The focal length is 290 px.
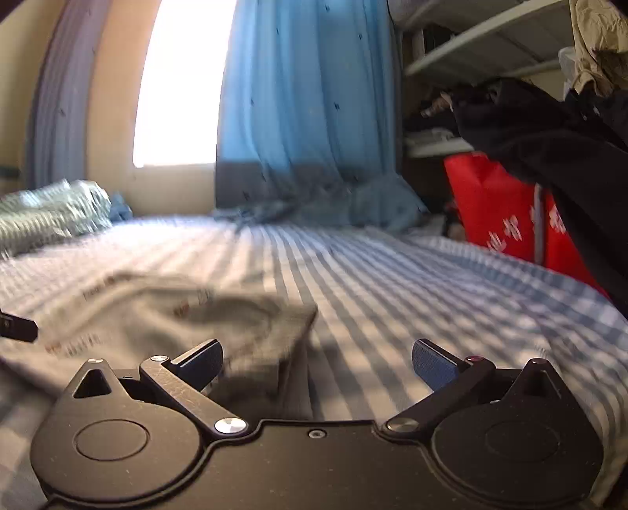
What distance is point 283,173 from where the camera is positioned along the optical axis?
1.423 metres

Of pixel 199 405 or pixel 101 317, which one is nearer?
pixel 199 405

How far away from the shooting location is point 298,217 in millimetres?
1164

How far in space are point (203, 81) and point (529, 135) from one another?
155.9cm

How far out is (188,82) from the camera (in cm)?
124.4

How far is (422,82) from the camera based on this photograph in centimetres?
132.5

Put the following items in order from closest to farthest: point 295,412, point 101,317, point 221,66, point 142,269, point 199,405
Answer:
point 199,405 → point 295,412 → point 101,317 → point 142,269 → point 221,66

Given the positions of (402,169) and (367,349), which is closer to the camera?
(367,349)

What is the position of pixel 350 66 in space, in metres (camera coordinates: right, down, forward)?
(0.176, -1.096, 1.297)

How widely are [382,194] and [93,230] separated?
3.892 feet

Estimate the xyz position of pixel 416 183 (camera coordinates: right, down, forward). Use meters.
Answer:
(0.501, -0.436, 1.388)

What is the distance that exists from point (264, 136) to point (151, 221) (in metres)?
0.696

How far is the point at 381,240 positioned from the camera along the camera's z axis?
783 mm

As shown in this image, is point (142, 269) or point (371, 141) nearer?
point (142, 269)

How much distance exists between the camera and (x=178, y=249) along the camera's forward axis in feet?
2.066

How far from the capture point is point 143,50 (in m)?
1.081

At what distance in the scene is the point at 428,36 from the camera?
3.696 ft

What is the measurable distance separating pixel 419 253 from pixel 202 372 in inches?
24.94

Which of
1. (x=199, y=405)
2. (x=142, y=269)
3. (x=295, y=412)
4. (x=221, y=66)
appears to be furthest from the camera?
(x=221, y=66)

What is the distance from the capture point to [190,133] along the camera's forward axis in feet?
4.362

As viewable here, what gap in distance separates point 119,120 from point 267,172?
0.921 meters

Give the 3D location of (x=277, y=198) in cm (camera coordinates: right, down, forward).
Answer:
(-20.6, -36.0, 145.1)

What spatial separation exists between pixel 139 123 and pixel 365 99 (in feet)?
4.009
